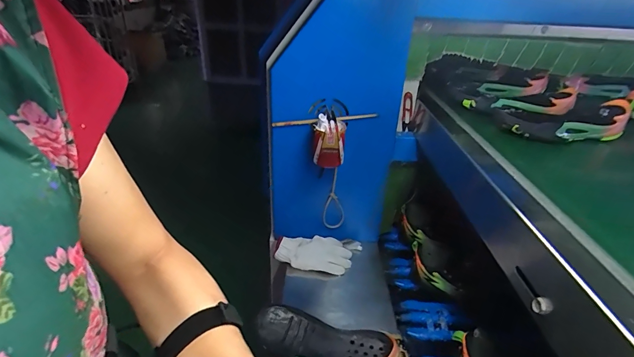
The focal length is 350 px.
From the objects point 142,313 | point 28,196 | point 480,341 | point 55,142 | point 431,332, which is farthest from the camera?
point 431,332

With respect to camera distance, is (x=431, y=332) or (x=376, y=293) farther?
(x=376, y=293)

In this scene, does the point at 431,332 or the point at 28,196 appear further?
the point at 431,332

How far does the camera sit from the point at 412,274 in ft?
2.83

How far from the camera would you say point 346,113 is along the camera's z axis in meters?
0.76

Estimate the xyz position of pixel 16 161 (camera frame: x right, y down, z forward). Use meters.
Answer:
(-0.159, -0.009, 0.184)

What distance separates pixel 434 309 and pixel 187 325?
0.61 meters

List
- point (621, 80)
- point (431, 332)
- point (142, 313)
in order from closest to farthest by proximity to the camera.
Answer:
point (142, 313) → point (431, 332) → point (621, 80)

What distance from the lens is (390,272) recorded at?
0.87m

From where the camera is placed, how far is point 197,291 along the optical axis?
0.34m

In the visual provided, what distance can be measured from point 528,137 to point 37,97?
0.65m

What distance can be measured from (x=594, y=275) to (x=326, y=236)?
629 mm

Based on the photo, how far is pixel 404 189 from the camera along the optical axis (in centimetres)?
89.3

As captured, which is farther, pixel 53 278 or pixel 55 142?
pixel 55 142

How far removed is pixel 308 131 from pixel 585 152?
1.724ft

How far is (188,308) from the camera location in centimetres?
32.6

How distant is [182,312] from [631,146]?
859 mm

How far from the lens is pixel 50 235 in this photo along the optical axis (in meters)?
0.19

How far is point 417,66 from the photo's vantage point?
2.428ft

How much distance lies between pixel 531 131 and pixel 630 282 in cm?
33.1

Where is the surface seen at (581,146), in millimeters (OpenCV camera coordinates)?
(467, -56, 613)

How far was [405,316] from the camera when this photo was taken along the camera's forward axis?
759 mm

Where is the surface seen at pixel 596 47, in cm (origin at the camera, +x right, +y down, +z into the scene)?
(55.9, -26.3, 69.6)
